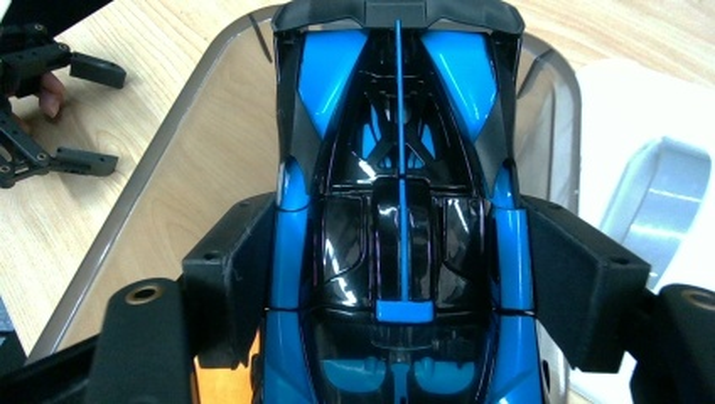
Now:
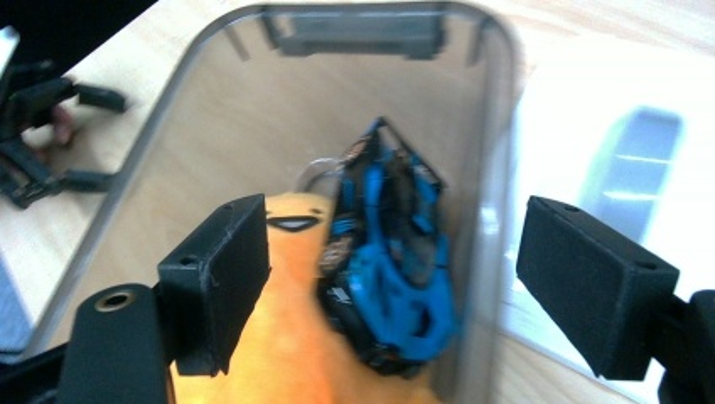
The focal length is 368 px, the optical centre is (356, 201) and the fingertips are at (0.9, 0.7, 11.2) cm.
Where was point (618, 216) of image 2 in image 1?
[647, 251]
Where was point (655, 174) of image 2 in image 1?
[688, 212]
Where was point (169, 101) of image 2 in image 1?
[190, 98]
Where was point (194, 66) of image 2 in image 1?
[219, 62]
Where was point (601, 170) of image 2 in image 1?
[629, 202]
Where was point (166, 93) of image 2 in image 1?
[186, 88]
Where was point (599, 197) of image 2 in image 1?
[630, 230]
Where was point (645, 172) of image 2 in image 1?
[677, 209]
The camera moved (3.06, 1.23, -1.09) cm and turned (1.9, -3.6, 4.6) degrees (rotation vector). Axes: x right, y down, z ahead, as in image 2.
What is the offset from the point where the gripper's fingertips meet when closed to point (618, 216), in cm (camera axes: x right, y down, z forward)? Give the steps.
Same point in image 1: (647, 251)
Lens distortion: small
With the camera's turn undone = (647, 251) rotated by (-1.9, 3.6, -4.6) degrees = (692, 241)
Parallax in x = 692 - 618 = 74 px
Pixels from centre = 692 - 356 = 336 px
Depth = (focal length × move right - pixels from centre × move ahead) / parallax = (368 × 3.06 - 336 × (-1.09)) / 74 = (1126.08 - (-366.24)) / 74 = 1492.32 / 74 = 20.2 cm
Right of the camera = (x - centre x) × depth / focal length = (618 - 356) × 20.2 / 368 = 14.4 cm
Down from the camera = (y - centre y) × depth / focal length = (216 - 201) × 20.2 / 368 = 0.8 cm
Offset = (right, down, depth) - fingertips = (14.4, 0.8, 20.2) - (0.9, 0.7, 11.2) = (13.5, 0.1, 9.0) cm
Would closing now pinch that exact spot? no
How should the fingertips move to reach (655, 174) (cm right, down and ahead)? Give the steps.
Same point in image 1: (688, 212)
Lens distortion: small
With the camera's turn undone = (688, 212) rotated by (-1.9, 3.6, -4.6) degrees = (733, 196)
Parallax in x = 733 - 655 = 78 px
Pixels from centre = 733 - 356 = 377 px
Depth = (focal length × move right - pixels from centre × move ahead) / parallax = (368 × 3.06 - 377 × (-1.09)) / 78 = (1126.08 - (-410.93)) / 78 = 1537.01 / 78 = 19.7 cm
Right of the camera ≈ 16.2 cm
Down from the camera ≈ -1.5 cm
Offset = (right, down, depth) - fingertips = (16.2, -1.5, 19.7) - (0.9, 0.7, 11.2) = (15.3, -2.2, 8.5) cm
Would closing now pinch that exact spot? no
